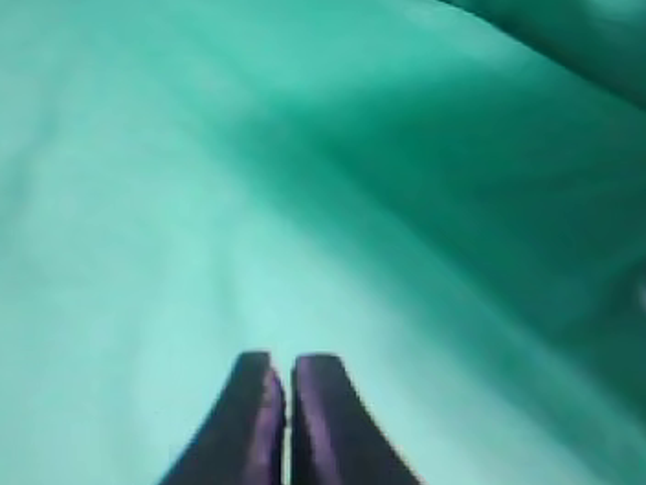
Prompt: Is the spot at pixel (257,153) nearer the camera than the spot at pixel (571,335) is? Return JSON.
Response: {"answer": false}

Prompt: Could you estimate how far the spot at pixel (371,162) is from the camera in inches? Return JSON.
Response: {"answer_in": 26.8}

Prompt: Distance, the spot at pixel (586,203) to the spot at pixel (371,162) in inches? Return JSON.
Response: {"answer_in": 6.3}

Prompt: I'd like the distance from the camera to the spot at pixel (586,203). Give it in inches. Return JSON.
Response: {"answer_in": 26.7}

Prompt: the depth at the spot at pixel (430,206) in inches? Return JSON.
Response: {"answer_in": 25.3}

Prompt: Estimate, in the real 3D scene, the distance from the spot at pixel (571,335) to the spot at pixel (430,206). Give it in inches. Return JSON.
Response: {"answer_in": 5.5}

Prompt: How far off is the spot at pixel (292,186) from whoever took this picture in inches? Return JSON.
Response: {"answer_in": 25.2}

